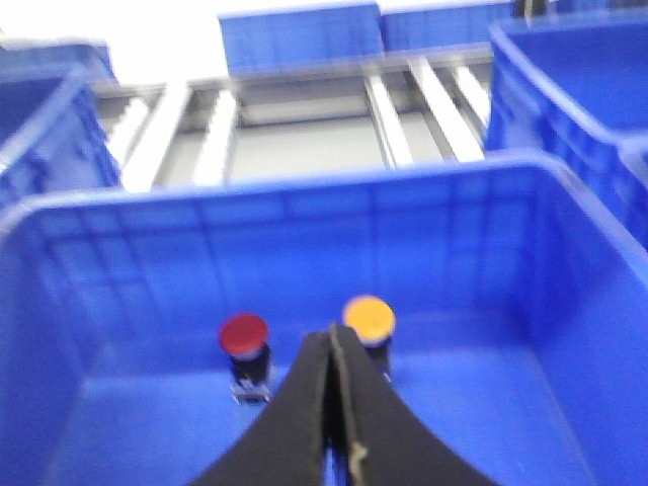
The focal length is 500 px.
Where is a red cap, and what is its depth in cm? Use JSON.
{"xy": [244, 333], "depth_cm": 38.8}
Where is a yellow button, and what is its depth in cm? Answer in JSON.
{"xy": [370, 316], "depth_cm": 38.4}
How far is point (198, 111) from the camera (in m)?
1.033
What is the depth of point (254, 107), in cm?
104.3
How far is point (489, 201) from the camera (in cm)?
40.5
